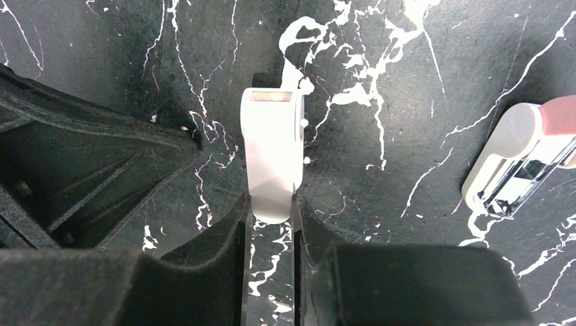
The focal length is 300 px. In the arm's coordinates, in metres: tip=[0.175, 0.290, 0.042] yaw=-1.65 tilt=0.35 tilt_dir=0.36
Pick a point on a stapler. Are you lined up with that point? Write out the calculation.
Stapler: at (530, 145)
Spot straight below the gripper: (273, 200)
Error right in the picture ≈ 0.110 m
Error up in the picture ≈ 0.037 m
Picture right, in the arm's axes = (cos(yaw), sin(yaw)) = (cos(-1.65), sin(-1.65)) = (-0.079, -0.997)
Picture up, in the arm's axes = (-sin(yaw), cos(yaw)) = (0.997, -0.079)
Move = error right · picture right + error up · picture up = 0.110 · (-0.079, -0.997) + 0.037 · (0.997, -0.079) = (0.028, -0.113) m
Target = tip + move = (0.175, 0.290) + (0.028, -0.113) = (0.203, 0.177) m
Length of the move = √(0.028² + (-0.113)²) = 0.116 m
Lined up (within 0.02 m)? 0.116 ≥ 0.02, so no
